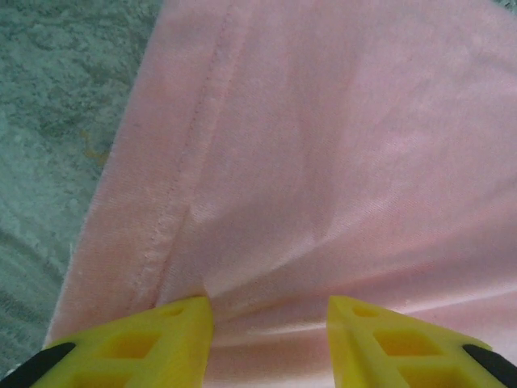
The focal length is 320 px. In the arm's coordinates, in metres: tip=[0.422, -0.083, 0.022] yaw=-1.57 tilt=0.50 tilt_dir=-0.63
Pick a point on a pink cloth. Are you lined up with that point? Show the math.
Pink cloth: at (313, 149)
Where the gripper would land: (261, 306)
Gap right in the picture ≈ 0.016 m
Gap up in the picture ≈ 0.049 m
Picture right, in the arm's axes = (cos(yaw), sin(yaw)) = (cos(-1.57), sin(-1.57)) = (0.001, -1.000)
Picture up, in the arm's axes = (-sin(yaw), cos(yaw)) = (1.000, 0.001)
Move = gap right * picture right + gap up * picture up = 0.016 * (0.001, -1.000) + 0.049 * (1.000, 0.001) = (0.049, -0.016) m
Goal = tip + move = (0.422, -0.083) + (0.049, -0.016) = (0.471, -0.099) m
Distance to move = sqrt(0.049^2 + (-0.016)^2) = 0.052 m
Lined up (within 0.02 m)? 0.052 >= 0.02, so no
